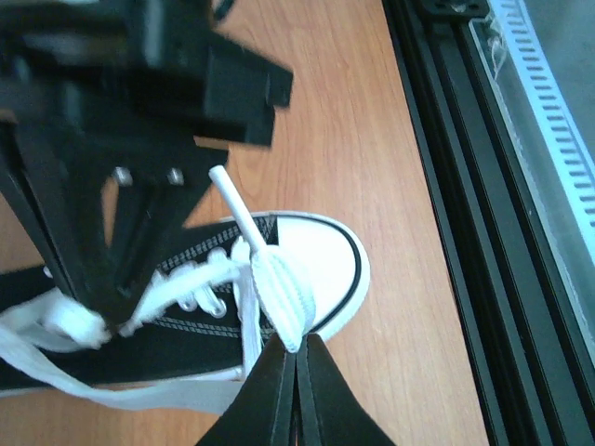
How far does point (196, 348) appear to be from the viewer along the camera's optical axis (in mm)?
193

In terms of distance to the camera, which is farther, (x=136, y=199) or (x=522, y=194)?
(x=522, y=194)

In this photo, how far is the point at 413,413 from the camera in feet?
0.720

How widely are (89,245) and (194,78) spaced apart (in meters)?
0.060

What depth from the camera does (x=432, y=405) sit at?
0.730ft

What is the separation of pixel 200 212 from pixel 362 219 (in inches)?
4.45

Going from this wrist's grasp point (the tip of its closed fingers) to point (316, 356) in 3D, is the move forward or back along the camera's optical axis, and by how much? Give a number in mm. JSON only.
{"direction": "back", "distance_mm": 18}

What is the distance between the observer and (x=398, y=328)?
237 millimetres

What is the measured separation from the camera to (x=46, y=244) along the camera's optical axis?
0.379 ft

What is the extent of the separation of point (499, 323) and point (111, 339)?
246mm

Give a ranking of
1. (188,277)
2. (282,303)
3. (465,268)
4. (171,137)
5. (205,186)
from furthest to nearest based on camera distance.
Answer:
(465,268)
(188,277)
(205,186)
(171,137)
(282,303)

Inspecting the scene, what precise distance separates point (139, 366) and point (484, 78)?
353 mm

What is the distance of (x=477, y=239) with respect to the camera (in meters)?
0.270

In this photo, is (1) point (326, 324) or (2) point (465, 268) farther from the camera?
(2) point (465, 268)

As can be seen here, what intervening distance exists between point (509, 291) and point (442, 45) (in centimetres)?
22.7

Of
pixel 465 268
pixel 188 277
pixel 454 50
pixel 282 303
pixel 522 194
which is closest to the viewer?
pixel 282 303

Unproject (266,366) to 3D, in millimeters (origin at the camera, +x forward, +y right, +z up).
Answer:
(73, -6, -28)

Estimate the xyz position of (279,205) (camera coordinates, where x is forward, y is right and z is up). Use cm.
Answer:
(25.6, -1.0, 1.3)

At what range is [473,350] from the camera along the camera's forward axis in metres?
0.252

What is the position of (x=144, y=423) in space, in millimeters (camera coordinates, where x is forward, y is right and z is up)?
(200, -83, -110)

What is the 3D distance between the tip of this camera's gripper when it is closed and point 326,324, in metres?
0.106

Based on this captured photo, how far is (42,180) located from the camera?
0.096 m

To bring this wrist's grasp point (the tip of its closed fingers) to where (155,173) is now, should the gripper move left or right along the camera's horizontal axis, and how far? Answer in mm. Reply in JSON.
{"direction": "left", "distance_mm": 45}

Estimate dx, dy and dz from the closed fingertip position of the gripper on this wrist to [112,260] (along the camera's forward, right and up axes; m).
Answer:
(0.026, -0.062, 0.022)

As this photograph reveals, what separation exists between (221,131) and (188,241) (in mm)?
105

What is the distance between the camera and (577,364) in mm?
244

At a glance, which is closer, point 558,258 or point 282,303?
point 282,303
